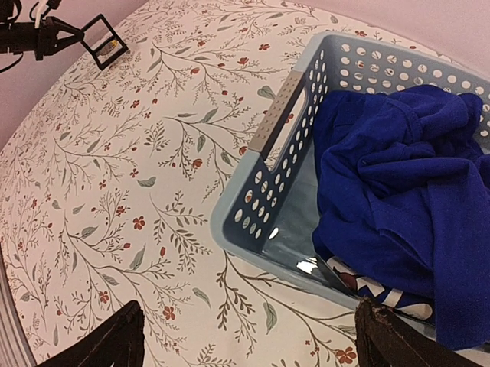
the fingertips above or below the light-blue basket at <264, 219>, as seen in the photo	below
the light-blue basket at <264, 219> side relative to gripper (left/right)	right
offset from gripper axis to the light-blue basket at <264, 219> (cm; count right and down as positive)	[1, 3]
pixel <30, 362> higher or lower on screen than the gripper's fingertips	lower
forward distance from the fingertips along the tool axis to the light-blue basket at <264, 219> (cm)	11
